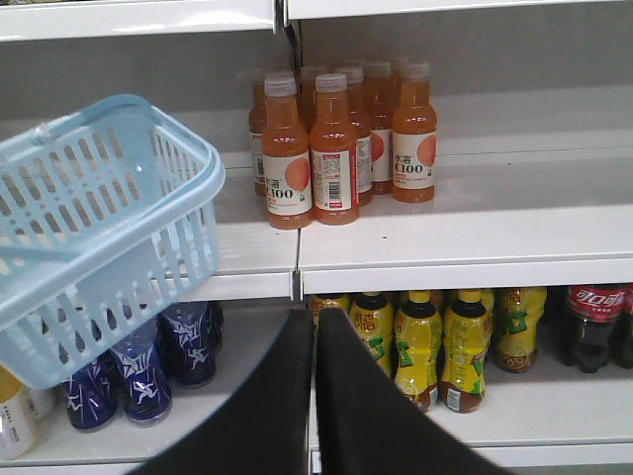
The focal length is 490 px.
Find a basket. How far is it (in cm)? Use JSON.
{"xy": [109, 187], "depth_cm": 62.5}
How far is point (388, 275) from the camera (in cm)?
57.3
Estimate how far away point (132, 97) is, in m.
0.57
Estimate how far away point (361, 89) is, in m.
0.67
